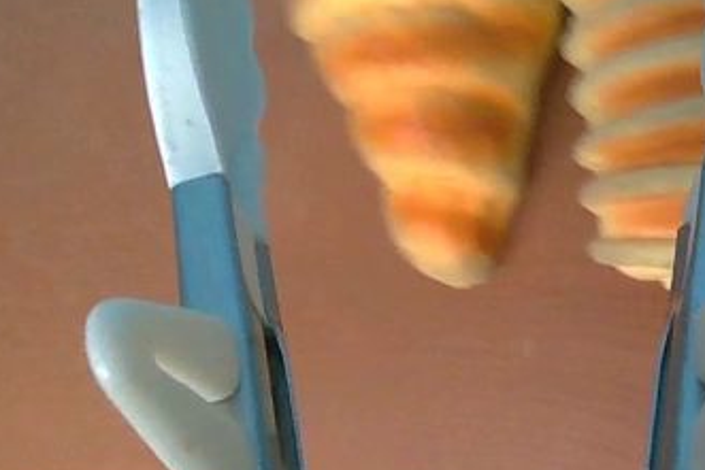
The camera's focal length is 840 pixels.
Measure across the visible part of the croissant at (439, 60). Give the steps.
Physical size ~ 7.8 cm
Opposite edges: (293, 26), (542, 85)
Apparent size = sqrt((542 - 293)**2 + (85 - 26)**2) = 256 px
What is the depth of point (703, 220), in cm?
9.0
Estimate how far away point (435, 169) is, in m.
0.237
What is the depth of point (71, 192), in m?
0.319
